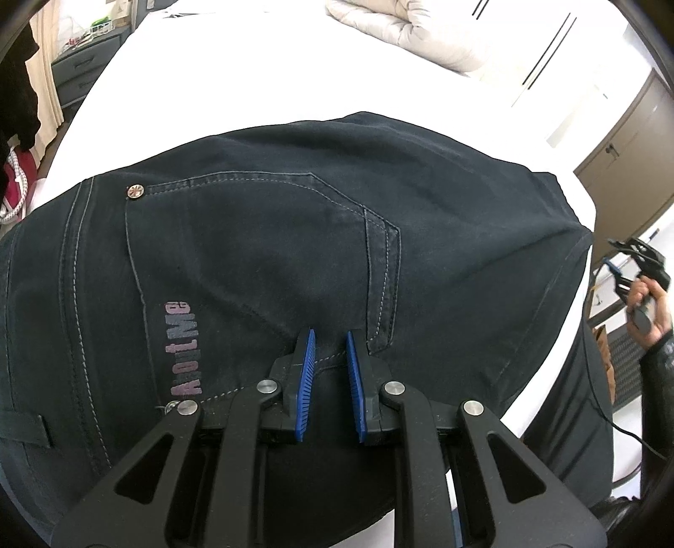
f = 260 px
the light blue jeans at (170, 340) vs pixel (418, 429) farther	not in the image
pixel (377, 393) depth estimate	79 millimeters
spatial distance pixel (309, 206) to pixel (143, 306)	103 millimeters
greater camera distance (the dark denim jeans at (295, 253), pixel (181, 308))	the dark denim jeans at (295, 253)
